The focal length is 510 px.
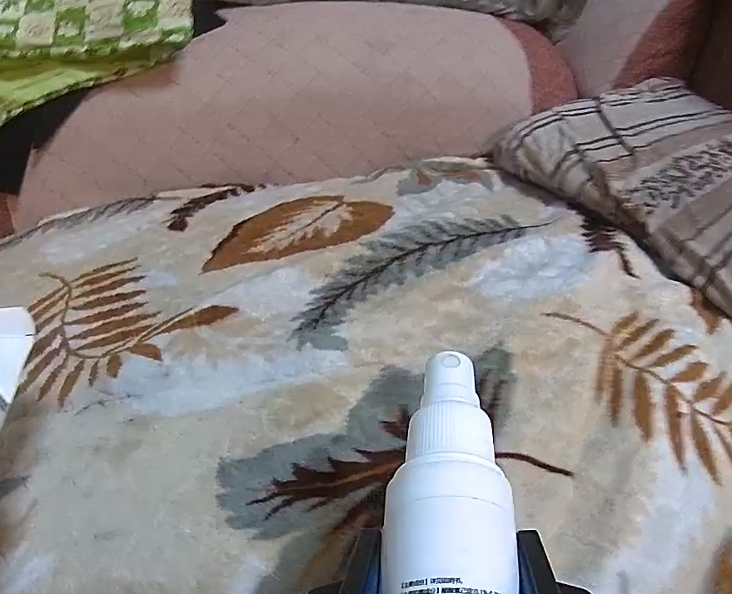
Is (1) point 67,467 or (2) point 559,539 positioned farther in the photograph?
(1) point 67,467

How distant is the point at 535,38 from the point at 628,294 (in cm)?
48.7

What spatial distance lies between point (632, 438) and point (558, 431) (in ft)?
0.12

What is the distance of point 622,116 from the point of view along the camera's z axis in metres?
0.51

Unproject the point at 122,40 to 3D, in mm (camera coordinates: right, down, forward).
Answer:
(-248, -269, 428)

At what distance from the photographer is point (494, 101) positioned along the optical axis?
583 mm

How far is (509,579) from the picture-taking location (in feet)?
0.27

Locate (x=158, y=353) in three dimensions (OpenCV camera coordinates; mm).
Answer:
(-111, 25, 257)

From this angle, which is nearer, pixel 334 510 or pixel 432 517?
pixel 432 517

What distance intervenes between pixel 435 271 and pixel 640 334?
14.1 cm

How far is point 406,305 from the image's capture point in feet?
1.01

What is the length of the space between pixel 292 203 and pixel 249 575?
34.9 cm

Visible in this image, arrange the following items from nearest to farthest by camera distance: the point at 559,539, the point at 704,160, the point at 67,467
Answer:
the point at 559,539, the point at 67,467, the point at 704,160

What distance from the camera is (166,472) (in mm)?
200

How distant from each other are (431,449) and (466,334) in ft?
0.58

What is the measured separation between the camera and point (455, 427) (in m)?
0.11

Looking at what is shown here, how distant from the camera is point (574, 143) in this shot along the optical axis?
48.6cm

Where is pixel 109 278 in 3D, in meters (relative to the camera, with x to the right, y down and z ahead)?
(-0.184, -0.022, 0.336)

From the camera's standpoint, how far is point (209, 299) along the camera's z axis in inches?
11.78

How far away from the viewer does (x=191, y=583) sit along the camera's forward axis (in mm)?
155

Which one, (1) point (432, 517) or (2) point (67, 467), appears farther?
(2) point (67, 467)

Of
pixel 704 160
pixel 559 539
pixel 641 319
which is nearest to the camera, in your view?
pixel 559 539

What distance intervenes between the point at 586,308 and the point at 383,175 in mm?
291
